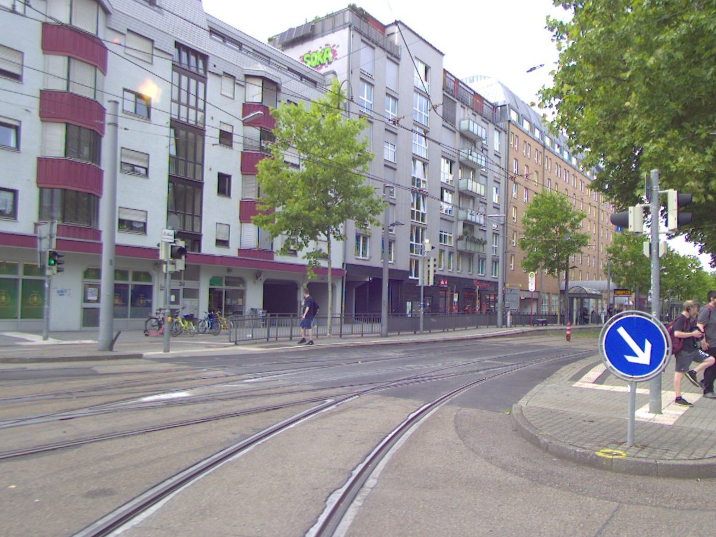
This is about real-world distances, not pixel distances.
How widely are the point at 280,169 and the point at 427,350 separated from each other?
8234 mm

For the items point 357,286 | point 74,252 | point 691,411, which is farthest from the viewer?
point 357,286

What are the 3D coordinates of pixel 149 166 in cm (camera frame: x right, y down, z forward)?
(-1045, -488, 2794)

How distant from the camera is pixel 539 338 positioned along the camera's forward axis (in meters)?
25.4

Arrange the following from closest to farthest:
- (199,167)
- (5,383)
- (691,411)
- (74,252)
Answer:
(691,411), (5,383), (74,252), (199,167)

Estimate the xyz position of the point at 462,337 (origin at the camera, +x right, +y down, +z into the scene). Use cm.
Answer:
(467, 295, 2367)

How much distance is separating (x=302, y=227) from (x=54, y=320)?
12.4 meters

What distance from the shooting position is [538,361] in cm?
1466

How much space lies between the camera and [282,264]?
33168mm

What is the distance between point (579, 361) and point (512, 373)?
2.79m

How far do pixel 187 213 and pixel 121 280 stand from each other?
5051 mm

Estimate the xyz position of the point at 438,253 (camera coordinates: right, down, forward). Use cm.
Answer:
(763, -135, 5060)

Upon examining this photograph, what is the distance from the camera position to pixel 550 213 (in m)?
41.1

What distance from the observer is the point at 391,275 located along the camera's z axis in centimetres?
4420

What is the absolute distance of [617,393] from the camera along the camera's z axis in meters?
9.06

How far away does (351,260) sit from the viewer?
4024 cm

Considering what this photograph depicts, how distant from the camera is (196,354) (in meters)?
14.0

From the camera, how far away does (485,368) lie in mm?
12703

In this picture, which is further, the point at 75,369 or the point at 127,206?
the point at 127,206

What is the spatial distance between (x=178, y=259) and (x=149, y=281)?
13042 millimetres

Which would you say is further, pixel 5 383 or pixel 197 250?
pixel 197 250

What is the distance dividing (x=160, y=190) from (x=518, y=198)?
47.8m

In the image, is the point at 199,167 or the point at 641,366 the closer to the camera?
the point at 641,366
